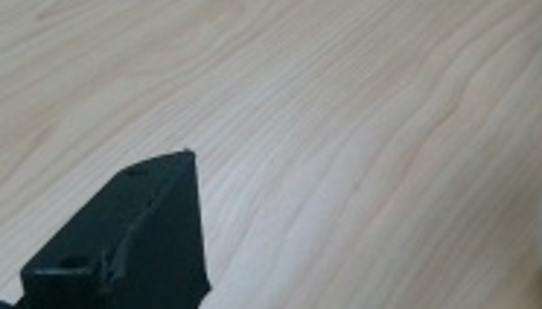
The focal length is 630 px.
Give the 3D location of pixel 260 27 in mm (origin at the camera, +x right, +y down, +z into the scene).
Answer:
(-4, -65, 342)

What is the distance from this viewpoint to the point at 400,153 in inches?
11.44

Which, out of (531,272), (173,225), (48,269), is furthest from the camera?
(531,272)

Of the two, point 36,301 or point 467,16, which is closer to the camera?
point 36,301

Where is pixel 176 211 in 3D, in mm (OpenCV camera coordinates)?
(-14, 9, 98)

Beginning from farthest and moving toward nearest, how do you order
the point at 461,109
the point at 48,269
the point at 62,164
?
the point at 461,109 > the point at 62,164 > the point at 48,269

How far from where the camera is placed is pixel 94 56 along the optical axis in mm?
326

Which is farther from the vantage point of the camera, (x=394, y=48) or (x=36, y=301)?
(x=394, y=48)

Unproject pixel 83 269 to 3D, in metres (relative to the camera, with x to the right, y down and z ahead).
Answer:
(-0.021, 0.013, 0.075)

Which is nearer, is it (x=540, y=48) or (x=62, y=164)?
(x=62, y=164)

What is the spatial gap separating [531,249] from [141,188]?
0.21 metres

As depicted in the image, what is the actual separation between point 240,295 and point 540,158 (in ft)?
0.52

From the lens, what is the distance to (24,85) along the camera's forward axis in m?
0.31

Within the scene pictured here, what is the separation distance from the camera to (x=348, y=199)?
0.27 meters

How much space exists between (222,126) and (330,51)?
0.244 feet

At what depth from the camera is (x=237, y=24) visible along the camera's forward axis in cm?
34.2

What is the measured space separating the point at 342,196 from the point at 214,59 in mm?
101

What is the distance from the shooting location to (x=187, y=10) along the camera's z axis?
1.144ft

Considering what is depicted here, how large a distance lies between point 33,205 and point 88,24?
0.11 meters

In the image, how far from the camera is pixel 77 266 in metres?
0.08

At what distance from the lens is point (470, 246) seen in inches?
10.24

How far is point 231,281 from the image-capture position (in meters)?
0.25

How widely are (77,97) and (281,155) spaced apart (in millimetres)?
98
